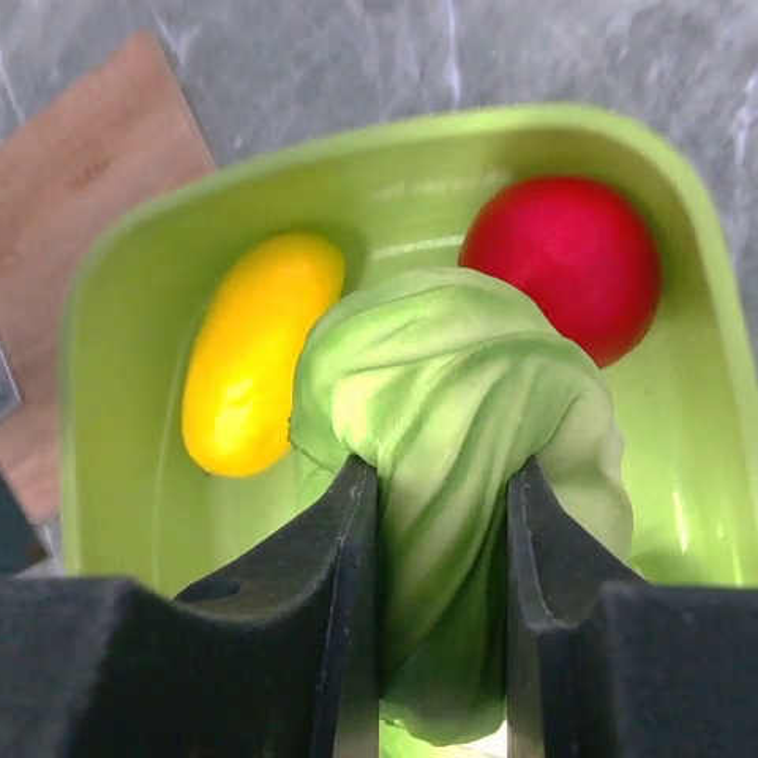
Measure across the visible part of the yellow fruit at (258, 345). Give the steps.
Actual size ≈ 11.5 cm
Edge pixels: (215, 472), (296, 233)
Size in the image = √((296 - 215)² + (472 - 233)²) = 252 px
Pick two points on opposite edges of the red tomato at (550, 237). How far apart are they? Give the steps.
Actual size ≈ 7.6 cm
Edge pixels: (495, 196), (654, 313)
Size in the image = √((654 - 495)² + (313 - 196)²) = 197 px
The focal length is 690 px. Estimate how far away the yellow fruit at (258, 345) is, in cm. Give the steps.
Distance = focal length · actual size / size in the image = 690 · 11.5 / 252 = 31.5 cm
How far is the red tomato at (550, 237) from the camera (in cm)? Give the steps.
Distance = focal length · actual size / size in the image = 690 · 7.6 / 197 = 26.6 cm
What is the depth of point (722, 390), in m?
0.24
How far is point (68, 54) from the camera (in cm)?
42.6
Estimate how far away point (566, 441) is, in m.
0.14
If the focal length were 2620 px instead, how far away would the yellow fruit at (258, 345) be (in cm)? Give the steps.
Distance = focal length · actual size / size in the image = 2620 · 11.5 / 252 = 119.6 cm
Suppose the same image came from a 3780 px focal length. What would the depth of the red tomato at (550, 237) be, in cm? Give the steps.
Distance = focal length · actual size / size in the image = 3780 · 7.6 / 197 = 145.8 cm
